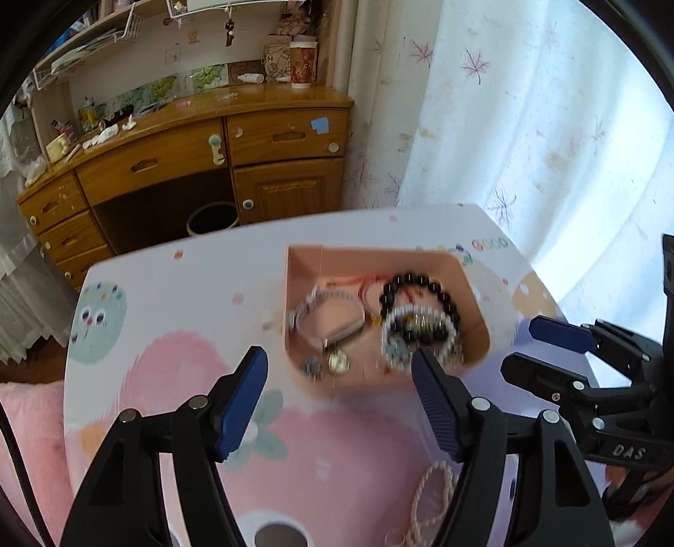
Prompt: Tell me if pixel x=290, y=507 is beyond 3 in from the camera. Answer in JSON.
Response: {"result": true}

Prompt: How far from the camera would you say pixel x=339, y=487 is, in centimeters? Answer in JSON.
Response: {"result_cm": 15.1}

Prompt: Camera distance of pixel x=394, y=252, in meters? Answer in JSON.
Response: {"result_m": 0.255}

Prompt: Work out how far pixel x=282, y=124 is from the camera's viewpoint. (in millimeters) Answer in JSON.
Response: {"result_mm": 596}

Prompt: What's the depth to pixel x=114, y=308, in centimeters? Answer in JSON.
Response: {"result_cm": 22.5}

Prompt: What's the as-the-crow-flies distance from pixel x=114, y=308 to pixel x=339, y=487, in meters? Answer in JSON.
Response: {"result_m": 0.305}

